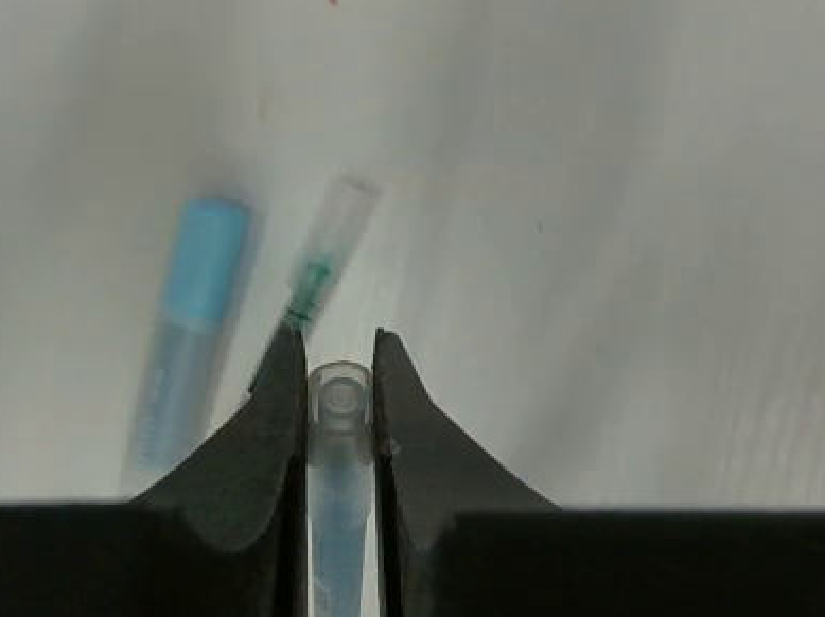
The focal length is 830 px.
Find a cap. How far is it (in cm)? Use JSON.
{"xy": [215, 223], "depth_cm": 29.2}
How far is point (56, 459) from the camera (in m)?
0.330
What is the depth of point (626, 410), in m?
0.261
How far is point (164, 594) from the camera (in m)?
0.034
